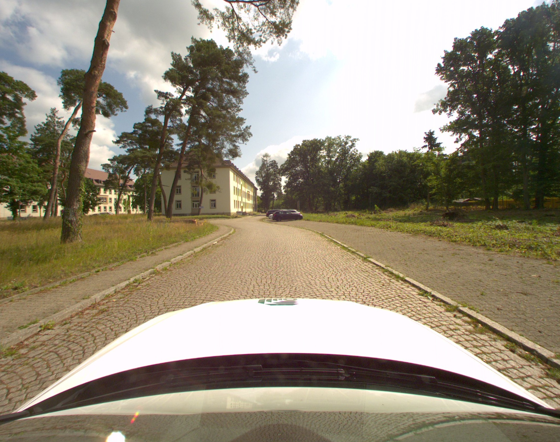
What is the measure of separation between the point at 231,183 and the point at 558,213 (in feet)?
173

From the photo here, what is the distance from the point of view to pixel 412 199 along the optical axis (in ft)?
199

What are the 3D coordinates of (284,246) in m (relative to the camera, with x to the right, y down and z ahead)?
(0.17, 1.02, 9.88)

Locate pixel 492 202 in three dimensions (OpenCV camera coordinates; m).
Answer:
(33.78, -3.04, 38.98)

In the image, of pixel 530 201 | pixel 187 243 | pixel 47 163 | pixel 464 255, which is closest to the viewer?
pixel 464 255

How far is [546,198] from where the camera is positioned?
114 feet

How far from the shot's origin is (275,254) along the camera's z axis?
8.29 meters

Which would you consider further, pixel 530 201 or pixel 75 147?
pixel 530 201

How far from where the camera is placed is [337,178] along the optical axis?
73.1m

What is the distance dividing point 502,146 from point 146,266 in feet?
152

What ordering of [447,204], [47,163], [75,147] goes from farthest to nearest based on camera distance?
1. [47,163]
2. [447,204]
3. [75,147]

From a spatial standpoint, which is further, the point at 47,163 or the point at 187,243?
the point at 47,163

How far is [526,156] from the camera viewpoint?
1301 inches

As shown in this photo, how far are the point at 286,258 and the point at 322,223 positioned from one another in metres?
18.9

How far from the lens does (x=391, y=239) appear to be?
11490 mm

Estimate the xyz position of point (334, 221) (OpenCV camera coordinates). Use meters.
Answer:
(5.76, 0.02, 25.64)

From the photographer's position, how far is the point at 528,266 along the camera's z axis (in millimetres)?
5972

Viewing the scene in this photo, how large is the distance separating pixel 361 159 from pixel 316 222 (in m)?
55.3

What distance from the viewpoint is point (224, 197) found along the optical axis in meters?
56.6

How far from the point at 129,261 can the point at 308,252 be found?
5728 mm

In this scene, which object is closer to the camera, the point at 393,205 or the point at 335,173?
the point at 393,205

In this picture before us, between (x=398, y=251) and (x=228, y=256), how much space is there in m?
5.83

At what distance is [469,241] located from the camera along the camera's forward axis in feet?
31.9
